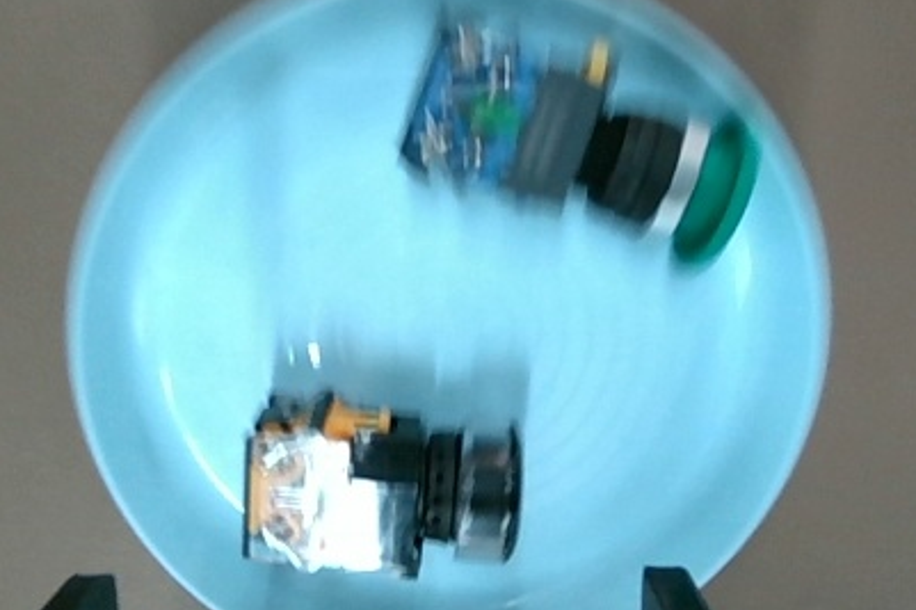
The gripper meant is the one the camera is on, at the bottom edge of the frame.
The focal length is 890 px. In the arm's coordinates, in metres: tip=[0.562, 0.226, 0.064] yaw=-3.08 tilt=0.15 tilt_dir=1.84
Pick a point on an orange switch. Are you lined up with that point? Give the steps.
Orange switch: at (382, 494)
Where the gripper would land: (391, 465)
Error right in the picture ≈ -0.002 m
Error up in the picture ≈ -0.007 m
Picture right, in the arm's axes = (cos(yaw), sin(yaw)) = (cos(-3.08), sin(-3.08)) = (-0.998, -0.062)
Picture up, in the arm's axes = (-sin(yaw), cos(yaw)) = (0.062, -0.998)
Move = error right · picture right + error up · picture up = -0.002 · (-0.998, -0.062) + (-0.007) · (0.062, -0.998) = (0.002, 0.007) m
Target = tip + move = (0.562, 0.226) + (0.002, 0.007) = (0.564, 0.233) m
Length of the move = √(0.002² + 0.007²) = 0.007 m
Lined up (within 0.02 m)? 0.007 < 0.02, so yes
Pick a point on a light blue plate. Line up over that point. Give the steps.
Light blue plate: at (161, 293)
Where the gripper would land: (391, 465)
Error right in the picture ≈ -0.059 m
Error up in the picture ≈ 0.038 m
Picture right, in the arm's axes = (cos(yaw), sin(yaw)) = (cos(-3.08), sin(-3.08)) = (-0.998, -0.062)
Picture up, in the arm's axes = (-sin(yaw), cos(yaw)) = (0.062, -0.998)
Move = error right · picture right + error up · picture up = -0.059 · (-0.998, -0.062) + 0.038 · (0.062, -0.998) = (0.061, -0.034) m
Target = tip + move = (0.562, 0.226) + (0.061, -0.034) = (0.623, 0.192) m
Length of the move = √(0.061² + (-0.034)²) = 0.070 m
Already lined up (within 0.02 m)? 0.070 ≥ 0.02, so no
